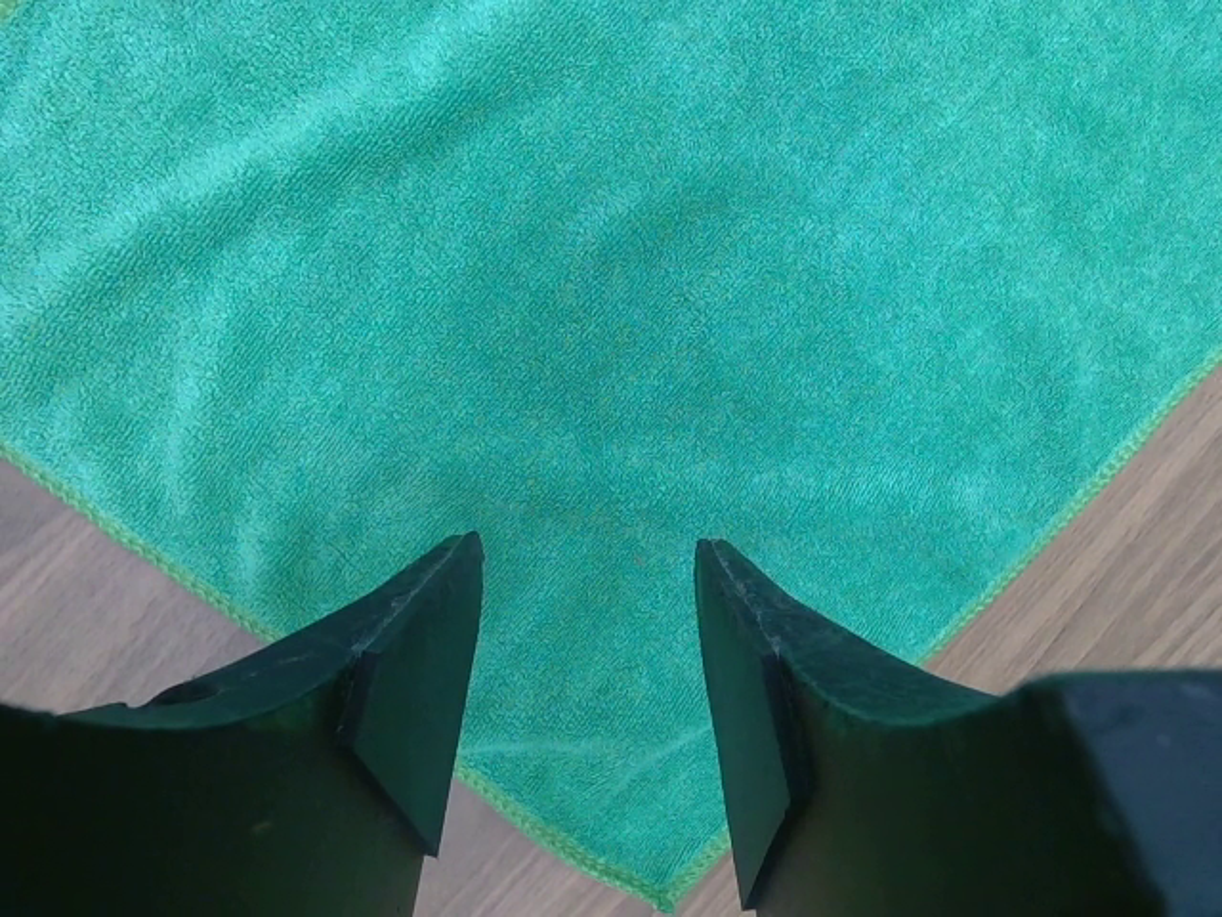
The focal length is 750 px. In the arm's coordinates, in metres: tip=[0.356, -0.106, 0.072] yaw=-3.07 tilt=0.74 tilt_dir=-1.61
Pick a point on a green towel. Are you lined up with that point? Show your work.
Green towel: pixel (829, 285)
Spot straight below the gripper: (575, 497)
Offset right in the picture: about 0.069 m
Offset up in the picture: about 0.056 m
Picture right, in the arm's axes = (cos(yaw), sin(yaw)) = (cos(-3.07), sin(-3.07)) = (-0.997, -0.072)
Picture up, in the arm's axes = (-sin(yaw), cos(yaw)) = (0.072, -0.997)
Move = offset right * picture right + offset up * picture up = 0.069 * (-0.997, -0.072) + 0.056 * (0.072, -0.997) = (-0.065, -0.061) m
Target = tip + move = (0.356, -0.106) + (-0.065, -0.061) = (0.291, -0.167) m
Distance to move = sqrt((-0.065)^2 + (-0.061)^2) = 0.089 m
Lined up (within 0.02 m)? 0.089 >= 0.02, so no
